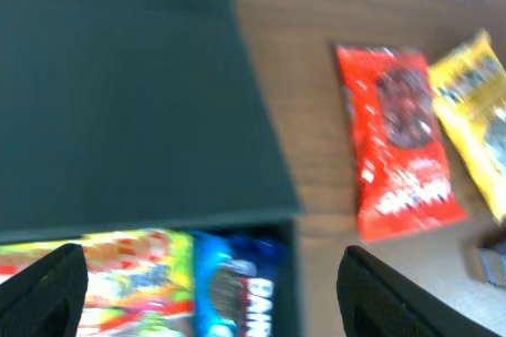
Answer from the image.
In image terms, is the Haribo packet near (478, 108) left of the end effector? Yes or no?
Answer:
no
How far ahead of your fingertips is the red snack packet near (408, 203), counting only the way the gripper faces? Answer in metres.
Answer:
0.192 metres ahead.
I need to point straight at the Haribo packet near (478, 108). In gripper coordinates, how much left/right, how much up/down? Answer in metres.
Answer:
It's 0.272 metres right and 0.059 metres down in the gripper's frame.
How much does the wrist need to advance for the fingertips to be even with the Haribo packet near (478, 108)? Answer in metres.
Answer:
About 0.266 metres along the axis.
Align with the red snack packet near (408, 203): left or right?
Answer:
Looks like right.
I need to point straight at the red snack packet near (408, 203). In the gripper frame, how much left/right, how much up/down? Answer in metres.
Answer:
Shift 0.178 metres right and 0.122 metres down.
